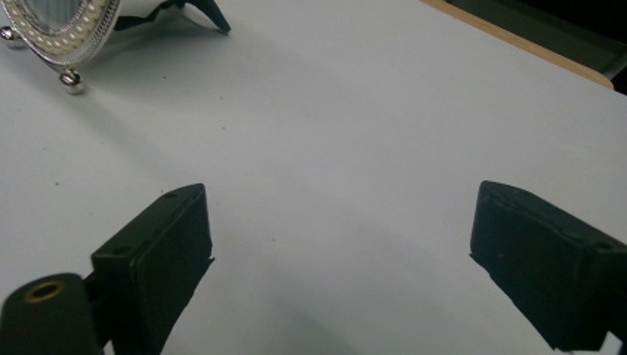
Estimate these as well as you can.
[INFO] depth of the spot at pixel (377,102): 24.1 cm
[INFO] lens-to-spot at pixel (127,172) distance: 16.0 cm
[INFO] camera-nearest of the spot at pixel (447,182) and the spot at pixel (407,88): the spot at pixel (447,182)
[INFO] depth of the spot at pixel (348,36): 29.4 cm
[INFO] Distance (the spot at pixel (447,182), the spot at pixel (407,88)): 9.6 cm
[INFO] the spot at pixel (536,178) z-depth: 22.8 cm
